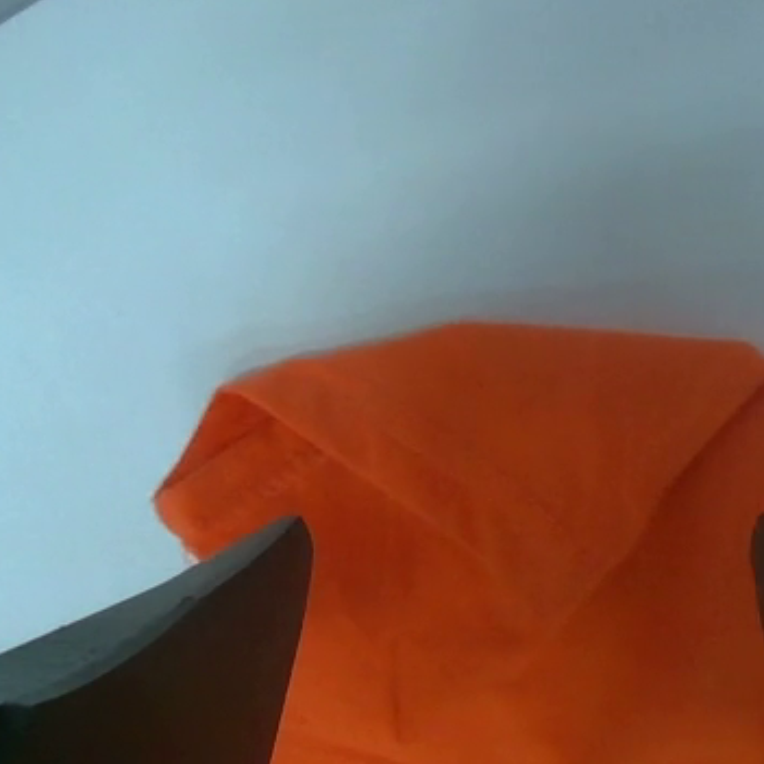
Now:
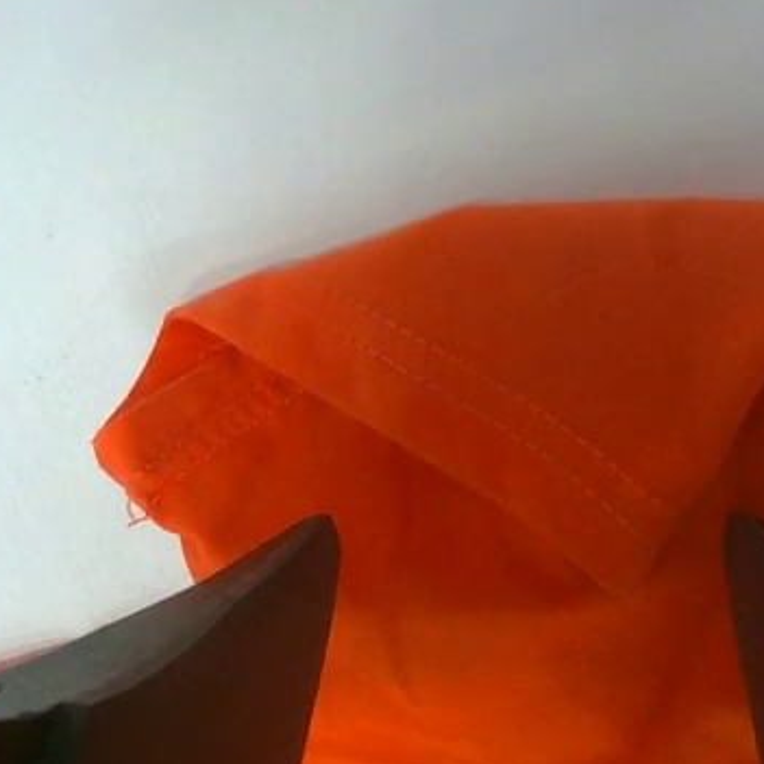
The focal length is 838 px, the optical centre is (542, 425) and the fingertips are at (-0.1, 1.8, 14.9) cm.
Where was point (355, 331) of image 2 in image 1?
[367, 409]
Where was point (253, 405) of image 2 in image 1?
[285, 473]
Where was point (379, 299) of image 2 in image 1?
[387, 384]
